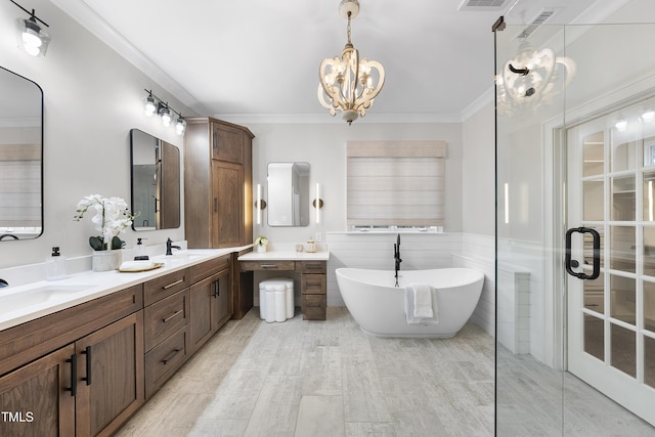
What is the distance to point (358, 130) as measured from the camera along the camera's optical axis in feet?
12.9

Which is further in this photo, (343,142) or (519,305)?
(343,142)

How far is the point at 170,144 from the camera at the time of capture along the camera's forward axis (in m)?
3.03

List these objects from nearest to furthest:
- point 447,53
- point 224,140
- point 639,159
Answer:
point 639,159 < point 447,53 < point 224,140

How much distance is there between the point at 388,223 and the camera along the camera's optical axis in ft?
12.6

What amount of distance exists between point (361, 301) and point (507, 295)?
146 cm

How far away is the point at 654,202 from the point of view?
1.46 meters

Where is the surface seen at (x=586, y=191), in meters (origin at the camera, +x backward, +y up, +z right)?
(-1.58, 0.15, 1.48)

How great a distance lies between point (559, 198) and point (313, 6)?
1.95m

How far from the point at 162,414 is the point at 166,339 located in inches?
18.2

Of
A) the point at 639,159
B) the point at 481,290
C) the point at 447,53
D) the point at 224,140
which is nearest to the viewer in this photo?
the point at 639,159

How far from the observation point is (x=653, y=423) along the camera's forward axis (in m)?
1.49

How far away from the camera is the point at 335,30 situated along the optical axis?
2.11 meters

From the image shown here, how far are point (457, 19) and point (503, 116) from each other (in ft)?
3.12

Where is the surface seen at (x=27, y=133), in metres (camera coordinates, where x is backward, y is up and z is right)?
(-1.60, 0.49, -1.73)

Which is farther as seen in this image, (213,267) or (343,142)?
(343,142)

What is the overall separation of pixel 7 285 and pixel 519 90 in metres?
2.97

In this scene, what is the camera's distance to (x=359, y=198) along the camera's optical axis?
387 centimetres

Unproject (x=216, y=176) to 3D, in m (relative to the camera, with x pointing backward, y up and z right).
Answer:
(-3.33, 0.50, -1.33)

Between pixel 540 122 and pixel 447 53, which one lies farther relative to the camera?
pixel 447 53

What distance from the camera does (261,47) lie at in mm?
2334

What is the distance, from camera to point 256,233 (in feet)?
12.9

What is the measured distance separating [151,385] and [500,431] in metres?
2.12
